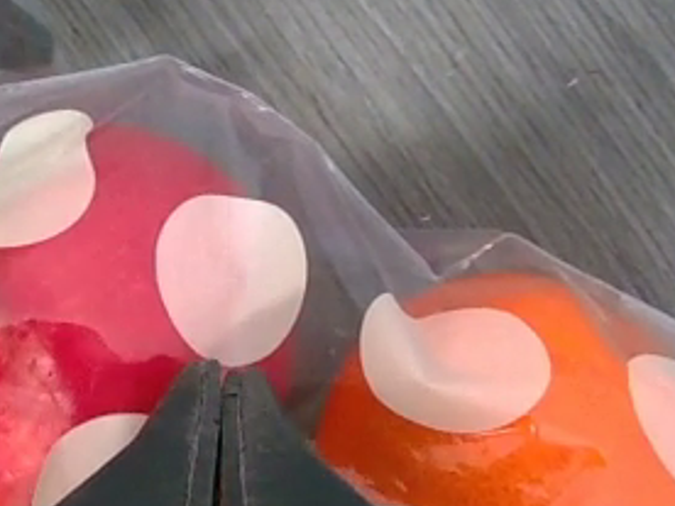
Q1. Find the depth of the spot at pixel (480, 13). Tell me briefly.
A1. About 20.2 cm from the camera.

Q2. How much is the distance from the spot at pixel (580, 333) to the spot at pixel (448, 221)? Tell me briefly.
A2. About 6.4 cm apart.

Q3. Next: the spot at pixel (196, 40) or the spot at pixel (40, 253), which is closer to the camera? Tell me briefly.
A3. The spot at pixel (40, 253).

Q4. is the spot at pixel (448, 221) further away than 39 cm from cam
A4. No.

